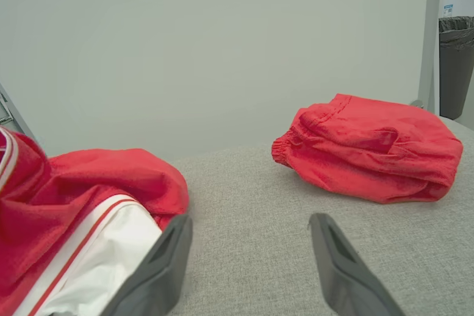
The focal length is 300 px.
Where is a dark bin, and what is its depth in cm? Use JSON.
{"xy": [461, 58], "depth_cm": 91.7}
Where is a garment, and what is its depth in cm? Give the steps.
Position in the image: (371, 149)
Opposite edges: (289, 130), (456, 168)
Apparent size = √((456 − 289)² + (168 − 130)²) = 171 px
Actual size ≈ 13.8 cm
Distance from the camera = focal length × actual size / apparent size = 300 × 13.8 / 171 = 24.2 cm
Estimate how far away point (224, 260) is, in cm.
23.8
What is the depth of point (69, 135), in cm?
71.4
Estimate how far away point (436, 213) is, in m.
0.24
